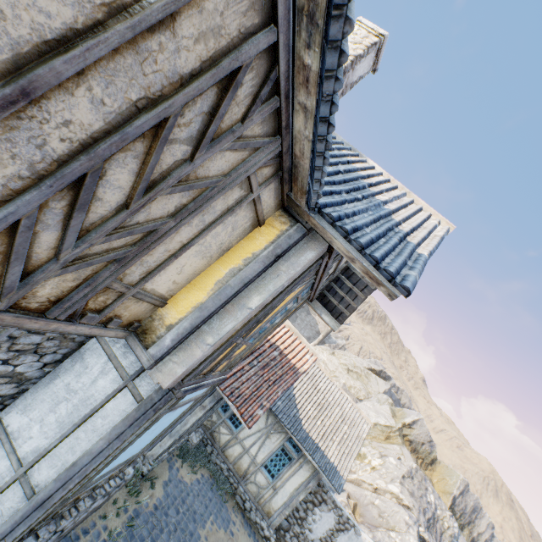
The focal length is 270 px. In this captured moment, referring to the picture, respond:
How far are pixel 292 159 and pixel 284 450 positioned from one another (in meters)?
12.6

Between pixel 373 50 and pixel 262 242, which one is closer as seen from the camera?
pixel 262 242

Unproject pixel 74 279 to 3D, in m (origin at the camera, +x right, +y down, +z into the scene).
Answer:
(-1.66, 0.07, 2.30)

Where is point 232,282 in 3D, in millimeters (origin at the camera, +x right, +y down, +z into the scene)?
(-535, 159, 3762)

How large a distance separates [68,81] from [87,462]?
4.57m

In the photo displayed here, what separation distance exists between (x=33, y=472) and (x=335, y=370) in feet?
139

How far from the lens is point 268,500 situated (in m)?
11.3

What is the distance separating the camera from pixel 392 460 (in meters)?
23.2

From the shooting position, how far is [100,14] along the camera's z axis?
4.05 feet

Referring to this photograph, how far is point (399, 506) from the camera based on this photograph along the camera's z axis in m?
18.6

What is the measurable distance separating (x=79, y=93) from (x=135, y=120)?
318mm

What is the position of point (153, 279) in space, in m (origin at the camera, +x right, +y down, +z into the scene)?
(-1.36, 0.09, 3.13)

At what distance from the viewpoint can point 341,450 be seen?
1221 centimetres

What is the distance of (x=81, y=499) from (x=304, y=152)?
6.71 meters

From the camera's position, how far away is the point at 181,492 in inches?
348

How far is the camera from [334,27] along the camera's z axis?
1.58 m

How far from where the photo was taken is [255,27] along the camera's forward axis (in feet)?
5.82

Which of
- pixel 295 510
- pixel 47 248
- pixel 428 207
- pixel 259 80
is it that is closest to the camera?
pixel 47 248

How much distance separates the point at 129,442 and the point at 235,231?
364 cm

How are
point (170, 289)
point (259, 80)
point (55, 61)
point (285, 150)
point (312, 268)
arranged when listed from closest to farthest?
point (55, 61)
point (259, 80)
point (285, 150)
point (170, 289)
point (312, 268)

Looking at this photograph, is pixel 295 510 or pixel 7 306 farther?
pixel 295 510

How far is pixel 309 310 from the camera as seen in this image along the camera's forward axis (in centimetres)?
4978

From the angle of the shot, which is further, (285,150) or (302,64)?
(285,150)
